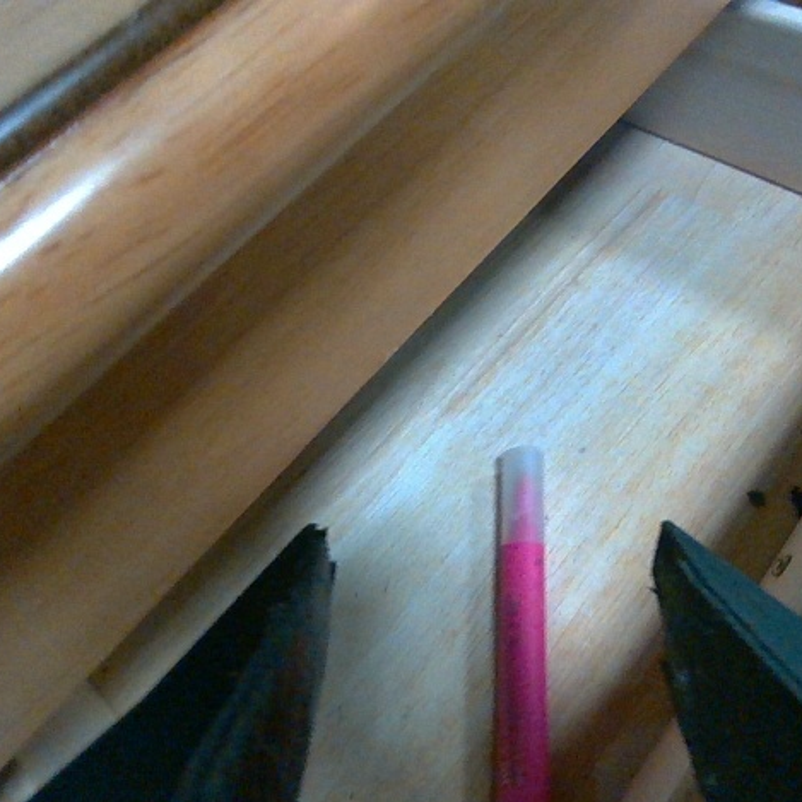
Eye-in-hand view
Along the gripper's pointing direction, would the pink marker lie beyond a 20 centimetres advance?
No.
What horizontal-and-vertical displacement aligns the gripper with the pink marker? Answer in cm. Just the number. Positive means left and up.
(-2.4, -10.5)
